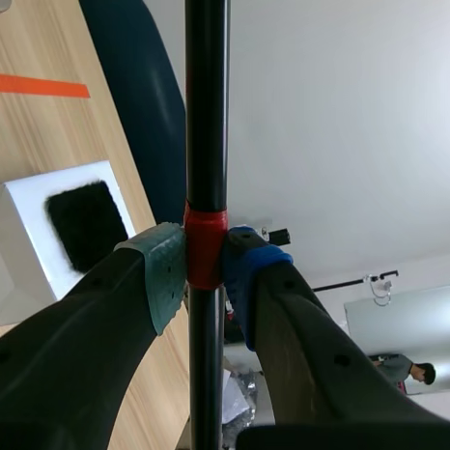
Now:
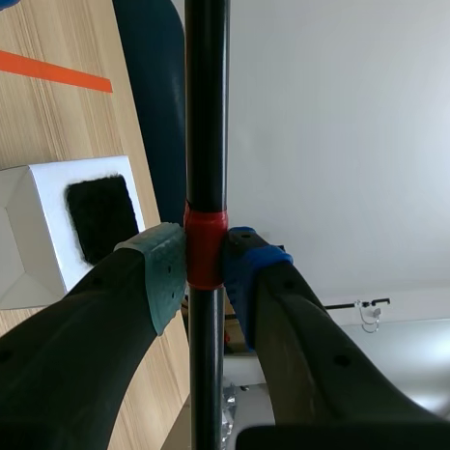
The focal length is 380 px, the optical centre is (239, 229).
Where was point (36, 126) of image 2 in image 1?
[13, 141]
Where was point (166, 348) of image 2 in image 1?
[174, 343]
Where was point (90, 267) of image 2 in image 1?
[80, 274]
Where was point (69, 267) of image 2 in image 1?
[57, 278]
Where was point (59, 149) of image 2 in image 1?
[40, 160]
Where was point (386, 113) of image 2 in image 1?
[376, 84]
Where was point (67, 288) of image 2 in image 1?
[58, 298]
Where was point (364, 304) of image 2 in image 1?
[373, 279]
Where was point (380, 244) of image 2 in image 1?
[384, 217]
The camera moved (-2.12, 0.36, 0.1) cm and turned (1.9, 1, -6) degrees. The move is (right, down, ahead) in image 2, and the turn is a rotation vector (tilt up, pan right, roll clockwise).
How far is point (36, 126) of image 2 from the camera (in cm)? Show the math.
Match in image 1: (13, 141)
Lens distortion: small
Corrected for the turn = (13, 141) rotated by (-1.9, -1, 6) degrees = (16, 130)
Parallax in x = 16 − 36 = -20 px
Pixels from centre = 16 − 239 = -223 px
Depth = (focal length × move right − pixels from centre × move ahead) / parallax = (380 × (-2.12) − (-223) × 0.1) / (-20) = (-805.6 − (-22.3)) / (-20) = -783.3 / (-20) = 39.2 cm
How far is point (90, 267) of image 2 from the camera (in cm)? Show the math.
Match in image 1: (80, 274)
Lens distortion: small
Corrected for the turn = (80, 274) rotated by (-1.9, -1, 6) degrees = (67, 270)
Parallax in x = 67 − 90 = -23 px
Pixels from centre = 67 − 239 = -172 px
Depth = (focal length × move right − pixels from centre × move ahead) / parallax = (380 × (-2.12) − (-172) × 0.1) / (-23) = (-805.6 − (-17.2)) / (-23) = -788.4 / (-23) = 34.3 cm
